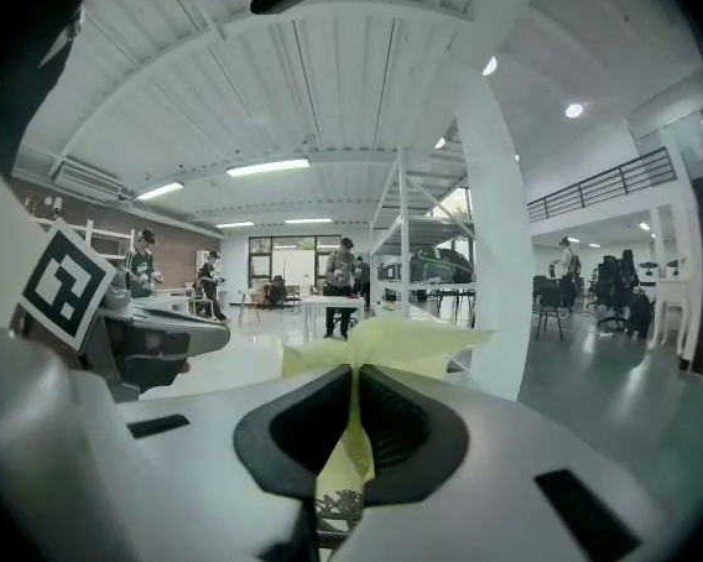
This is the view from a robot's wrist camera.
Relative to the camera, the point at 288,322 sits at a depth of 161 inches.
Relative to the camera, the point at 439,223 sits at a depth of 44 inches.
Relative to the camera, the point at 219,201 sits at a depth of 149 inches.
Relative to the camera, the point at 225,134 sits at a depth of 70 inches.
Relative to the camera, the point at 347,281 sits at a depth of 119 inches.
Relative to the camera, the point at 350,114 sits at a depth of 67 inches.
